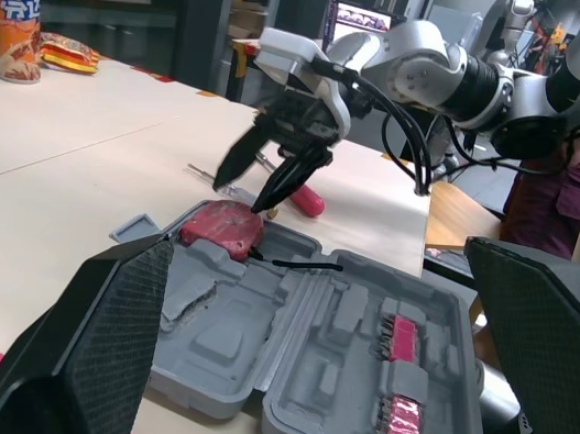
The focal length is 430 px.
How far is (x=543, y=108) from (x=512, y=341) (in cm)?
39.0

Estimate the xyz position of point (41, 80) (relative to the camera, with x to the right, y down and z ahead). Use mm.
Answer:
(-372, -205, 633)

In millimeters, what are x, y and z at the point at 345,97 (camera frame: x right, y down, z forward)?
(45, -95, 341)

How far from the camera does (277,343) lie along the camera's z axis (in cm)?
26.9

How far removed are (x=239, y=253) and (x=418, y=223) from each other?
268mm

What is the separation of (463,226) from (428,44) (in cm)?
78.6

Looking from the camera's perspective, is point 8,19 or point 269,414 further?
point 8,19

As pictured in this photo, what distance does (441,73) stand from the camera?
0.37m

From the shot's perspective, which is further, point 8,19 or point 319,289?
point 8,19

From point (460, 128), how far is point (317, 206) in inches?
6.56

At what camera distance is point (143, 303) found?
0.08 m

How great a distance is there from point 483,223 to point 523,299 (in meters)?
1.13

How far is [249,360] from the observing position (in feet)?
0.85

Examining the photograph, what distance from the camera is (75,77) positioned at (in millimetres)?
689

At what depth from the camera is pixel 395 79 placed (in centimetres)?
38.0

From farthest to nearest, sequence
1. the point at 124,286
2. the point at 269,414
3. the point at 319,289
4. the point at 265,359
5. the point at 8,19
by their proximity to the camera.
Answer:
the point at 8,19
the point at 319,289
the point at 265,359
the point at 269,414
the point at 124,286

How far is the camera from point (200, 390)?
8.70 inches

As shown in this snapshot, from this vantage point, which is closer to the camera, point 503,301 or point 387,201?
point 503,301

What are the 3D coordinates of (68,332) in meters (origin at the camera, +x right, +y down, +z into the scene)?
(-0.031, 0.016, 0.061)

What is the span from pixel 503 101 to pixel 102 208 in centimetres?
37.9

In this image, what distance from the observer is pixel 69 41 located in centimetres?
70.3

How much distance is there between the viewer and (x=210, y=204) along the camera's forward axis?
1.300 feet

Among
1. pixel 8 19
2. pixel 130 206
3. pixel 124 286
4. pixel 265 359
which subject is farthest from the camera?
pixel 8 19
